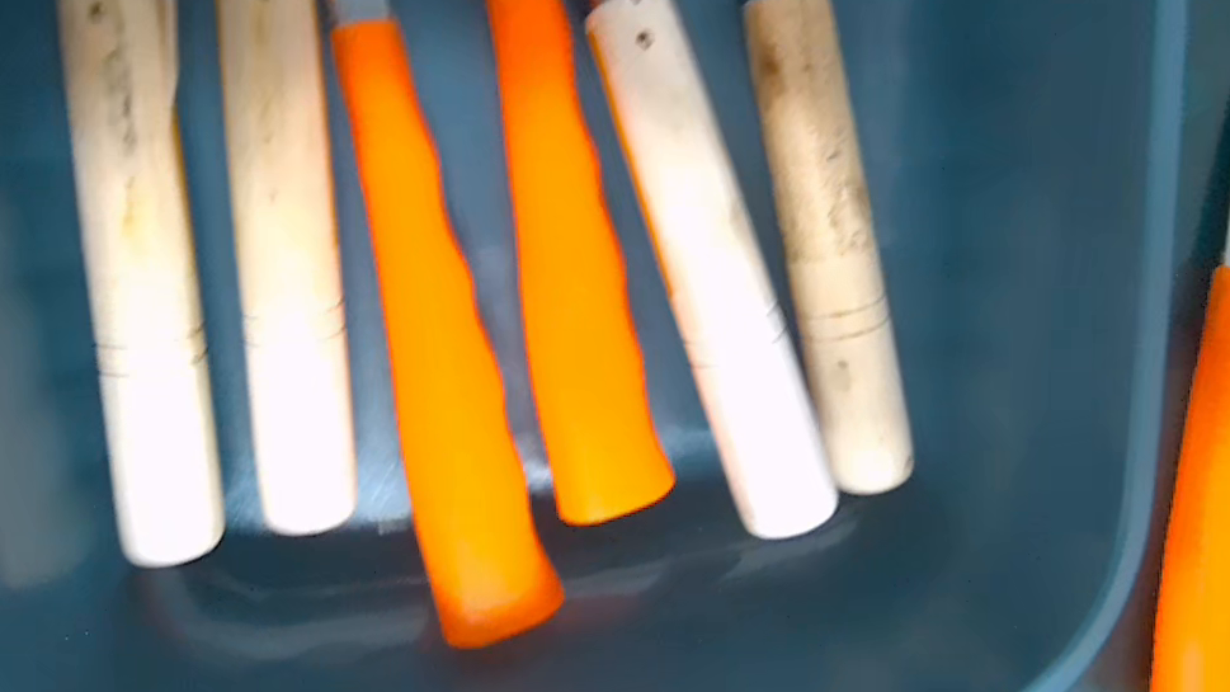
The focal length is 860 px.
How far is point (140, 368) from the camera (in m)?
0.190
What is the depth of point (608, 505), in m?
0.216
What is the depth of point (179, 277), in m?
0.193
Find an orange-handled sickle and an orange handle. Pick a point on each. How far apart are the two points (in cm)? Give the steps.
Orange-handled sickle: pixel (612, 467), depth: about 21.5 cm
Orange handle: pixel (493, 578), depth: about 21.1 cm
Gap across the image: about 3.9 cm
Depth gap = 21.5 - 21.1 = 0.4 cm
Distance = sqrt(gap across the image^2 + depth gap^2) = sqrt(3.9^2 + 0.4^2) = 3.9 cm
